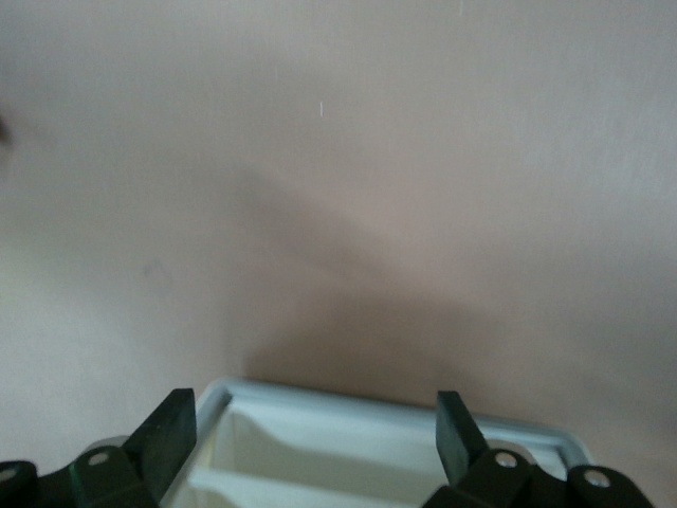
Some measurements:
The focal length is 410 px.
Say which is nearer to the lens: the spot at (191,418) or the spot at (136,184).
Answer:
the spot at (191,418)
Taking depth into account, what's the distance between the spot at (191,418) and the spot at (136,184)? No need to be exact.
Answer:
208 mm
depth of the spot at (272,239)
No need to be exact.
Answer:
292 mm
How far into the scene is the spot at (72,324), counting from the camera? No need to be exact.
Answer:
356 mm
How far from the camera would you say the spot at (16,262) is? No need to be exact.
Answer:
343 mm
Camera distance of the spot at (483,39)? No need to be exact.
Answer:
225 mm
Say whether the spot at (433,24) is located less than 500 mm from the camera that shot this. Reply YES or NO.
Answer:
YES
